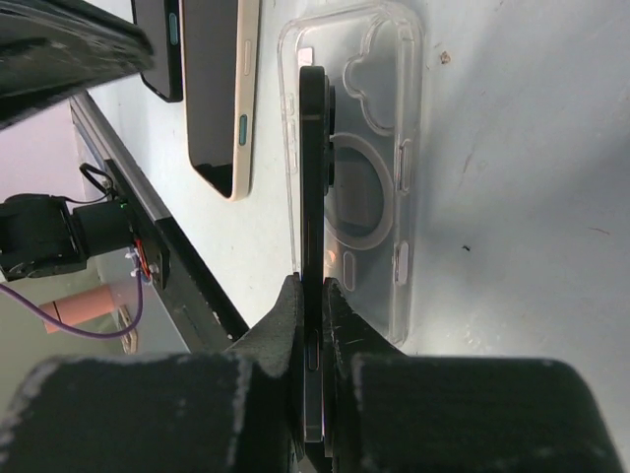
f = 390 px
Point 127,183 or point 385,69: which one is nearer the camera?
Answer:
point 385,69
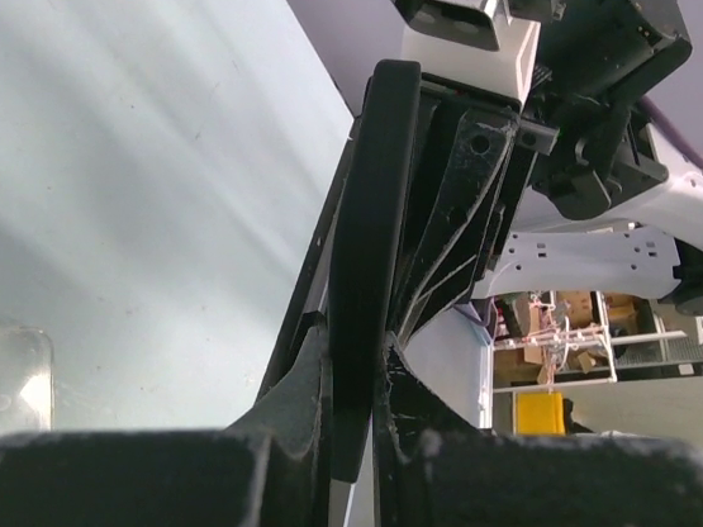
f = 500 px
Point 383,137 or point 440,224: which one is nearer the camera?
Answer:
point 383,137
